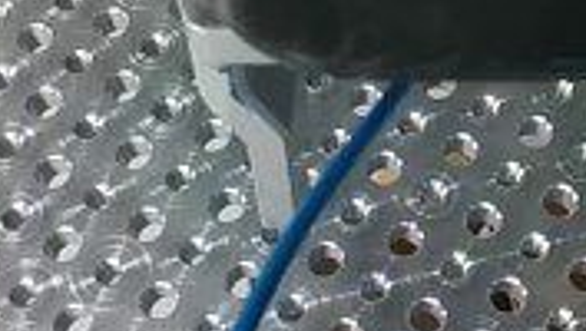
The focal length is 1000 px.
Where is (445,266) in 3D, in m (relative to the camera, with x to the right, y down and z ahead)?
(0.037, 0.025, 0.243)

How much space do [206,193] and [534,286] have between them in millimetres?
84

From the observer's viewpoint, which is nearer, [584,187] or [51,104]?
[584,187]

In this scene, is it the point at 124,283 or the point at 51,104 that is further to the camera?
the point at 51,104

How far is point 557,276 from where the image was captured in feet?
0.781

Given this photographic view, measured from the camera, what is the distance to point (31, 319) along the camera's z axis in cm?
24.8

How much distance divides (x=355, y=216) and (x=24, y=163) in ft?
0.280

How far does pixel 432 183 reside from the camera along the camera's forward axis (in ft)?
0.826

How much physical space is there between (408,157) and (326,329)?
0.160 feet

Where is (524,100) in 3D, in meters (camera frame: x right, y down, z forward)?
(0.060, -0.017, 0.258)

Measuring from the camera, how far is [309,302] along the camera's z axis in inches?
9.53

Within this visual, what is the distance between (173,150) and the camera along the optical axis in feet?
0.859

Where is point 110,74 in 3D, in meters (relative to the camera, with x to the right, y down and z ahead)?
(-0.048, -0.024, 0.273)

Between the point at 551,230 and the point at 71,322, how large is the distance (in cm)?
11.7

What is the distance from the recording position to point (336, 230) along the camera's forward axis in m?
0.249

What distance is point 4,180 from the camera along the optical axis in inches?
10.38

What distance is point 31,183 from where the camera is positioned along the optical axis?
0.862 feet

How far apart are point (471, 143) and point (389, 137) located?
0.070 ft

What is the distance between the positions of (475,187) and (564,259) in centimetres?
2.9

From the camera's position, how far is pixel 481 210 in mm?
248

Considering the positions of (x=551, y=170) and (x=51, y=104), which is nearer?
(x=551, y=170)
